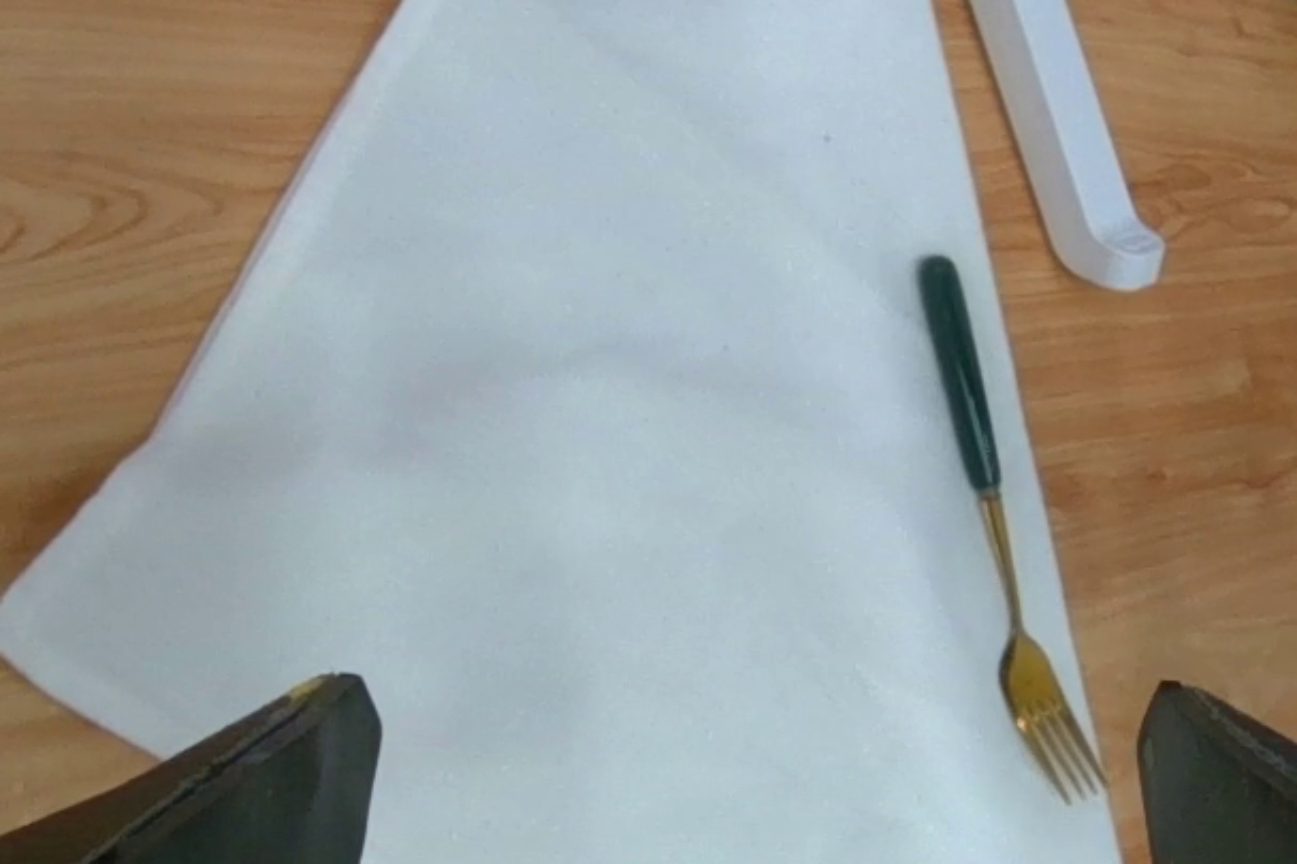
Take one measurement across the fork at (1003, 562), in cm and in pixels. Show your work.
Physical span ≈ 19.7 cm
Edge pixels: (919, 265), (1072, 803)
Span in pixels = sqrt((1072 - 919)^2 + (803 - 265)^2) = 559 px
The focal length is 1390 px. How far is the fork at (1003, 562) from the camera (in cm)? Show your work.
Distance = focal length * physical span / span in pixels = 1390 * 19.7 / 559 = 49.0 cm
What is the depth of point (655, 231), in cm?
42.8
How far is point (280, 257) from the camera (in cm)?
36.6
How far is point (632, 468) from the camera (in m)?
0.415
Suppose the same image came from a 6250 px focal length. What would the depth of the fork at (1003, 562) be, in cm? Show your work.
Distance = focal length * physical span / span in pixels = 6250 * 19.7 / 559 = 220.3 cm
